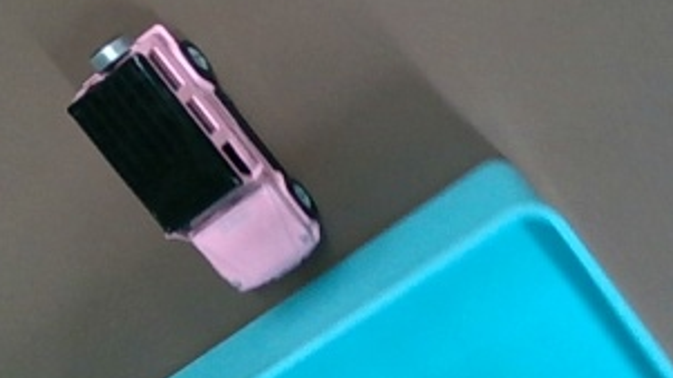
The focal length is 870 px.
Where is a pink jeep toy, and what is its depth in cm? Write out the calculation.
Position in the image: (153, 108)
Opposite edges: (105, 44), (287, 271)
Apparent span = √((287 - 105)² + (271 - 44)²) = 291 px
Actual span ≈ 13.1 cm
Depth = focal length · actual span / apparent span = 870 · 13.1 / 291 = 39.2 cm
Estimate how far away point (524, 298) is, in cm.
40.6
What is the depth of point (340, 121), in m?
0.40
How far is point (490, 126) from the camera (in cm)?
39.3
